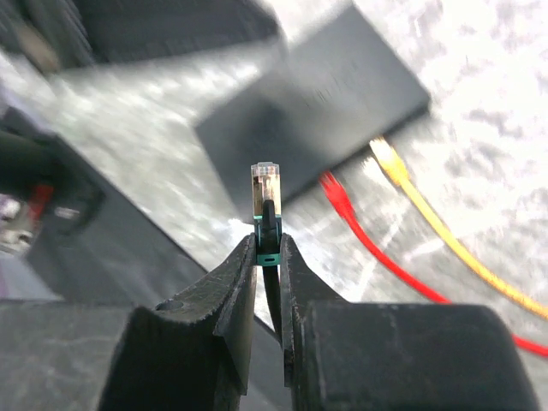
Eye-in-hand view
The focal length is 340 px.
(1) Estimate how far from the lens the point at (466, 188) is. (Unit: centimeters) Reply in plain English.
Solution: From the viewpoint of this photo, the point at (466, 188) is 22.8 cm away.
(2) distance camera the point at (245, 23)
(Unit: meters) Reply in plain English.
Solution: From the lens, the point at (245, 23) is about 0.136 m away.
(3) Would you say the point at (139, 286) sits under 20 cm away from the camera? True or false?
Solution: False.
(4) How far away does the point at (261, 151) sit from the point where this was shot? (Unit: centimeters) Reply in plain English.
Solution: The point at (261, 151) sits 25.6 cm from the camera.
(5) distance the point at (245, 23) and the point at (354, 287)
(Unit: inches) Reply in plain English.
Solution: In the real scene, the point at (245, 23) and the point at (354, 287) are separated by 7.3 in, point to point.
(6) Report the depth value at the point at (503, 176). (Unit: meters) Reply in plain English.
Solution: Measured from the camera, the point at (503, 176) is 0.222 m away.
